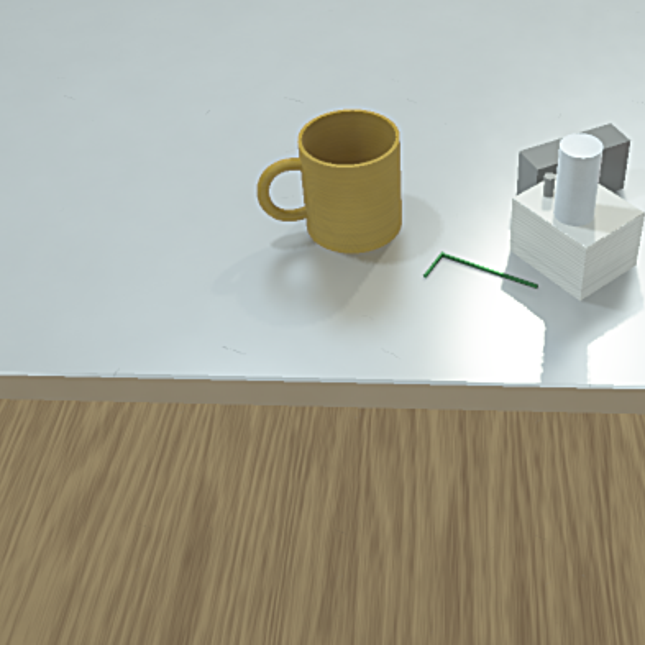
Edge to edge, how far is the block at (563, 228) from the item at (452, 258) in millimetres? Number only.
13
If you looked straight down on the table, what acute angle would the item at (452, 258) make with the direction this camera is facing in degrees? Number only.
54
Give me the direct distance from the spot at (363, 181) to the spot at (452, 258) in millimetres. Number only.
96
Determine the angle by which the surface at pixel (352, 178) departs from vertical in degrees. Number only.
0
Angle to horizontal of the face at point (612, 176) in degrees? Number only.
90
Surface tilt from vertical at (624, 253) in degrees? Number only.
0
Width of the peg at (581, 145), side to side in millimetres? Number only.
30
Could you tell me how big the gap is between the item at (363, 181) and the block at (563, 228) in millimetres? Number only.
91
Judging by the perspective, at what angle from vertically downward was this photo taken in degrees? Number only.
46
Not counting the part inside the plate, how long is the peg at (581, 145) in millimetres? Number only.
61
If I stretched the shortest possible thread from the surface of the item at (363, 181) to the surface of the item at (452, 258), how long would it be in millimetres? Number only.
42
